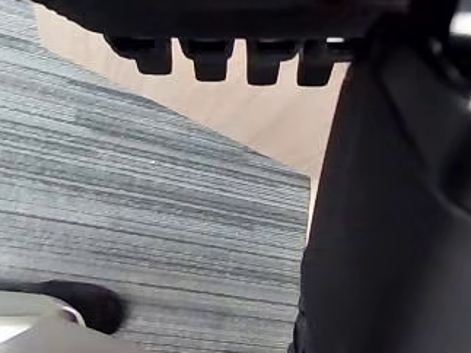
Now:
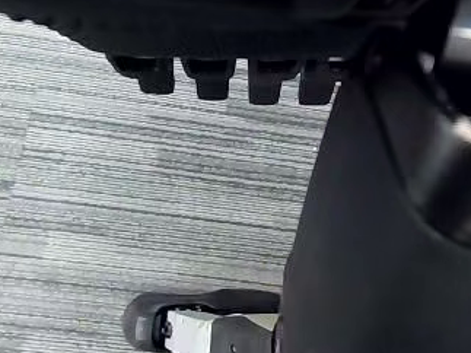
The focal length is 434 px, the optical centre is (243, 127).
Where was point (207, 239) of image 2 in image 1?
[42, 236]
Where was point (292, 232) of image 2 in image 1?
[123, 231]
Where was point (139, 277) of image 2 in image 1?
out of view
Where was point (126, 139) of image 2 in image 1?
out of view
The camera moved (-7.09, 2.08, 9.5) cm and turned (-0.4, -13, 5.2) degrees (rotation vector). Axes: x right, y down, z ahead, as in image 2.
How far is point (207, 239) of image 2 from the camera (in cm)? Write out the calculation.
In image 1: (42, 236)
Lens distortion: small
Without the rotation = (42, 236) rotated by (0.4, 13, -5.2) degrees = (162, 237)
Disparity in x = 162 - 207 = -45 px
Pixels from centre = 162 - 243 = -81 px
Depth = (focal length * move right - pixels from centre * move ahead) / disparity = (434 * (-7.09) - (-81) * 9.5) / (-45) = (-3077.06 - (-769.5)) / (-45) = -2307.56 / (-45) = 51.3 cm
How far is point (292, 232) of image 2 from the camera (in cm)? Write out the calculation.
In image 1: (123, 231)
Lens distortion: small
Without the rotation = (123, 231) rotated by (0.4, 13, -5.2) degrees = (234, 230)
Disparity in x = 234 - 292 = -58 px
Pixels from centre = 234 - 243 = -9 px
Depth = (focal length * move right - pixels from centre * move ahead) / disparity = (434 * (-7.09) - (-9) * 9.5) / (-58) = (-3077.06 - (-85.5)) / (-58) = -2991.56 / (-58) = 51.6 cm
